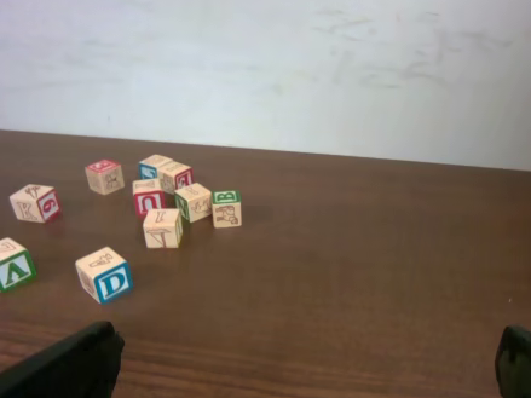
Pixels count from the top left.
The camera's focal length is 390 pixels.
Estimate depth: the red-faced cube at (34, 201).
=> 40.5 centimeters, roughly.
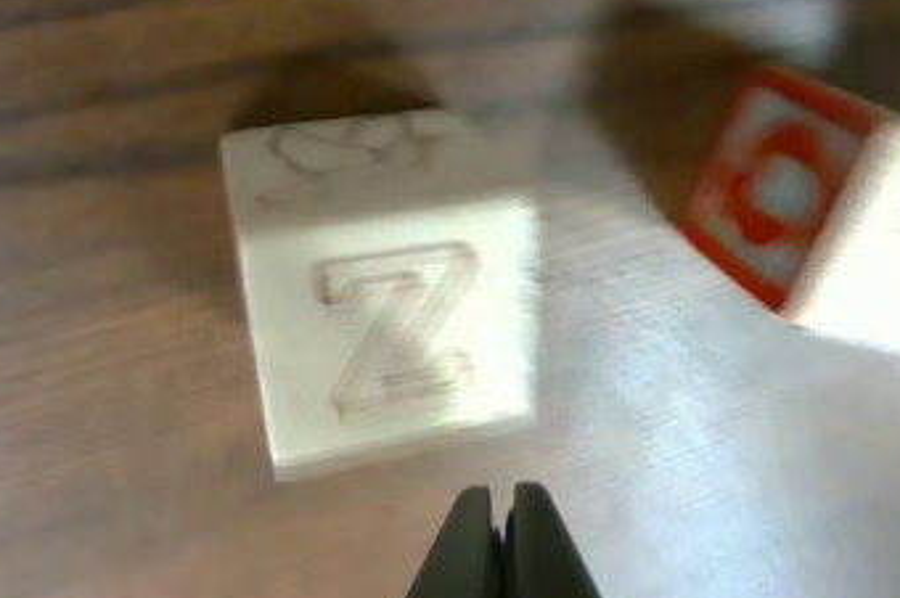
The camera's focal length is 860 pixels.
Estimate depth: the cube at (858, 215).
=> 10.6 centimeters, roughly.
